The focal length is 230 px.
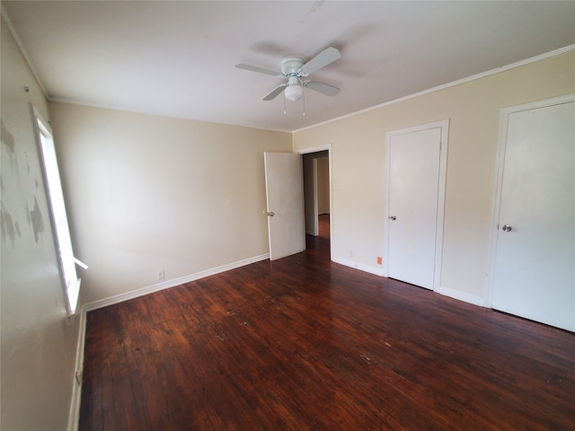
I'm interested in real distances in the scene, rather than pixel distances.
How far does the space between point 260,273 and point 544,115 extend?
3.66 meters

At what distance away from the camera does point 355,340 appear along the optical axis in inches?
81.3

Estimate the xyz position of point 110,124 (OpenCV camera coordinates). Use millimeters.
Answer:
(-2109, -1089, 2740)

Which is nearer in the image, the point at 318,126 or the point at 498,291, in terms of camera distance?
the point at 498,291

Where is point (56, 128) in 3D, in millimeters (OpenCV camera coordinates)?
(-2468, -925, 2447)

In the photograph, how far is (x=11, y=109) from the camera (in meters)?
1.17

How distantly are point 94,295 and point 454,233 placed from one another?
4305 millimetres

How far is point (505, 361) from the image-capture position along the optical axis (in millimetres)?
1784

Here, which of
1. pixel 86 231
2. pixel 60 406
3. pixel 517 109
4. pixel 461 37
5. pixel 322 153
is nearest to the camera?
pixel 60 406

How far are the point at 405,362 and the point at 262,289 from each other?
1840 millimetres

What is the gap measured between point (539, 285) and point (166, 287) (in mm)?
4259

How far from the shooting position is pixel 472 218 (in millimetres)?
2496

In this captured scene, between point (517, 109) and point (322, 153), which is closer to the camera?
point (517, 109)

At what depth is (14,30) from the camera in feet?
4.55

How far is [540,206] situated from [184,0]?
317cm

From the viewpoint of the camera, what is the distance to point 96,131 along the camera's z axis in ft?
8.73

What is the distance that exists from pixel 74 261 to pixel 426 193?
411 centimetres

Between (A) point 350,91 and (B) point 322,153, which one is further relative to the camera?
(B) point 322,153

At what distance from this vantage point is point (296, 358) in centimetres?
189

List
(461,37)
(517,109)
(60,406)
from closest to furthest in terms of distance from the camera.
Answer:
(60,406) → (461,37) → (517,109)

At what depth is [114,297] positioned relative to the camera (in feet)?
9.48

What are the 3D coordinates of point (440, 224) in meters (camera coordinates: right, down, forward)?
(1.81, 0.10, 2.71)

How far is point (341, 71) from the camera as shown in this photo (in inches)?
82.4
